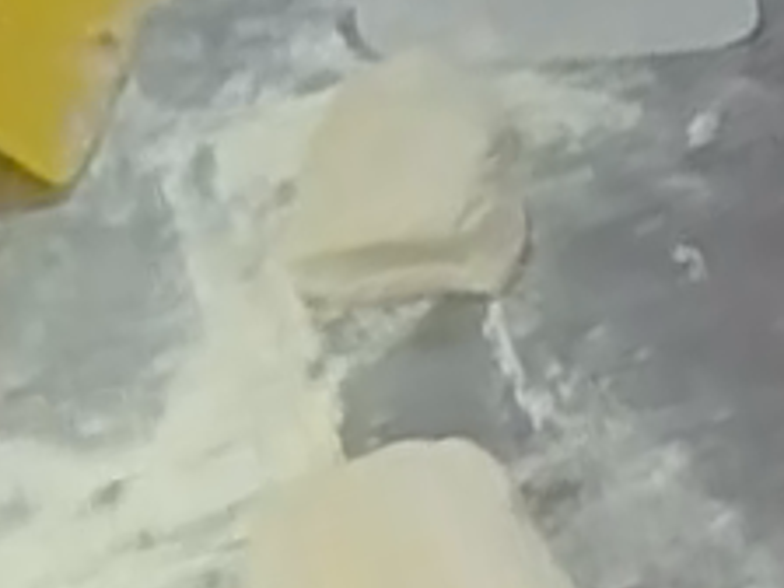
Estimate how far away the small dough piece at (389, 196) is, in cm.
80.1
